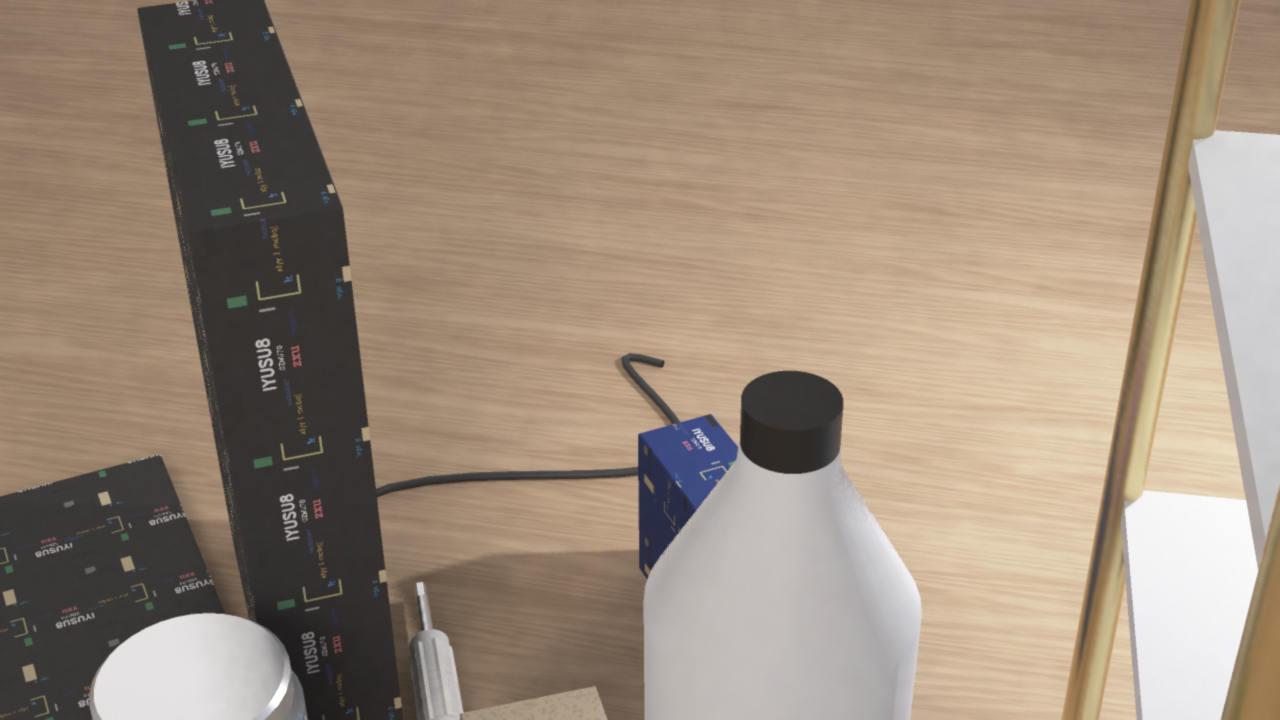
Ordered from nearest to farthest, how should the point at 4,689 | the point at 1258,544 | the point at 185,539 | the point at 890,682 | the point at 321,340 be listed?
1. the point at 1258,544
2. the point at 890,682
3. the point at 321,340
4. the point at 4,689
5. the point at 185,539

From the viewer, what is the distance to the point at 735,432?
1.024 metres

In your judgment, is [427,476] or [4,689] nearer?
[4,689]

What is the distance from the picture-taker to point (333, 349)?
661 mm

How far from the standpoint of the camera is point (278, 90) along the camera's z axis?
2.316 feet

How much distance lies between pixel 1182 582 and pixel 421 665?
14.17 inches

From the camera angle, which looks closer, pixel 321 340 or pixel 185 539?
pixel 321 340

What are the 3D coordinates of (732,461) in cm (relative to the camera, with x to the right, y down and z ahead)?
(4.5, 4.9, 85.7)

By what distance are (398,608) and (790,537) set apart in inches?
16.63

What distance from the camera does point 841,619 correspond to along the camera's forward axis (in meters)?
0.529

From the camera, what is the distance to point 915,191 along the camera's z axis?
1.255 meters

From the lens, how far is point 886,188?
125.9cm

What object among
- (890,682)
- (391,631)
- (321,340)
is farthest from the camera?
(391,631)

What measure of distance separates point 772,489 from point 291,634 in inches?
11.29

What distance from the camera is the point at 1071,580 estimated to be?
3.009ft

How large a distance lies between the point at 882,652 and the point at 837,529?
42 mm

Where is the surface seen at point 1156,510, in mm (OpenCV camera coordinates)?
(203, 59, 697)

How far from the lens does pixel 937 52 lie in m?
1.444

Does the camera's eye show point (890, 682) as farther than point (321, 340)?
No

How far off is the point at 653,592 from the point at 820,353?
546 millimetres

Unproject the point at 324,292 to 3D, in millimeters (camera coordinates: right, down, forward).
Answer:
(-115, -25, 646)

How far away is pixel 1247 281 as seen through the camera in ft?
1.757

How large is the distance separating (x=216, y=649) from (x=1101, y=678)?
368mm
